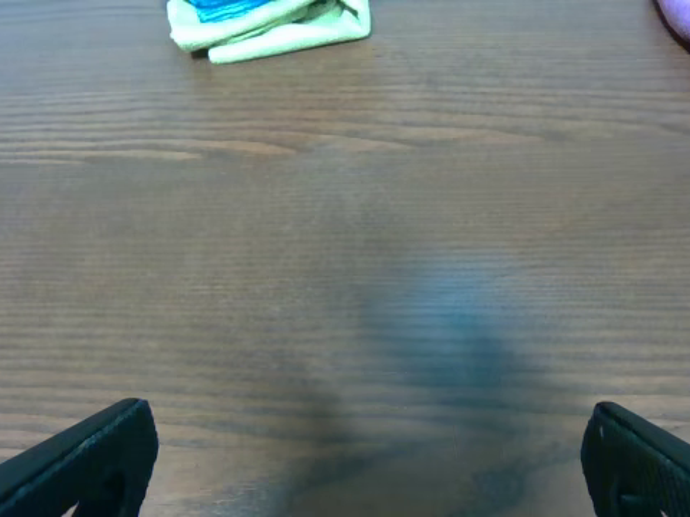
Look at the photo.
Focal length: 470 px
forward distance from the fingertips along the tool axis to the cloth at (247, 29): 319 mm
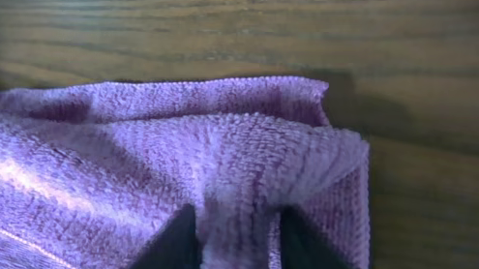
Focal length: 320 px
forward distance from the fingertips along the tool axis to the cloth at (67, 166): 50 mm
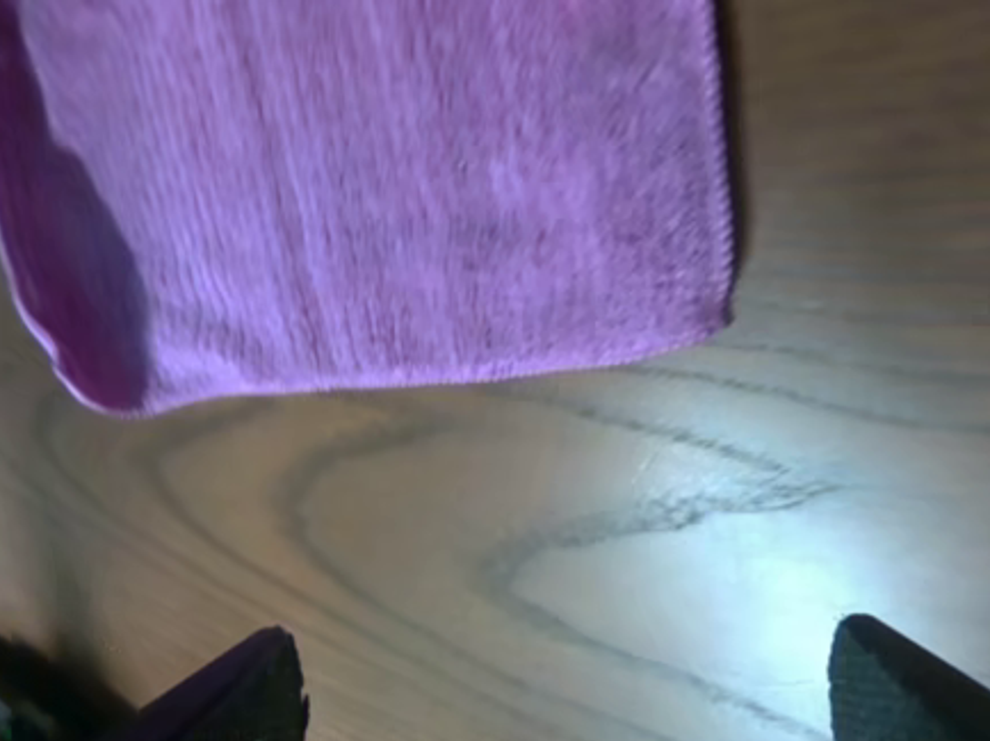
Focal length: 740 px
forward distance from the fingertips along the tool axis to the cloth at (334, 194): 149 mm
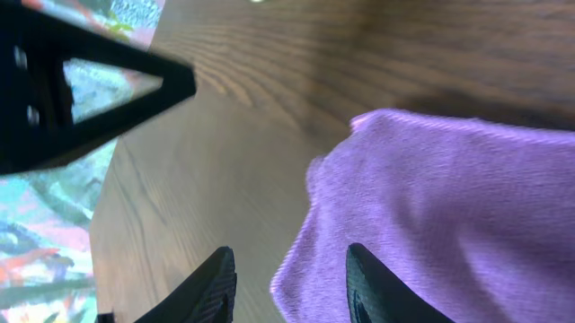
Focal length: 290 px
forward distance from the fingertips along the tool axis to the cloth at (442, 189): 29 mm
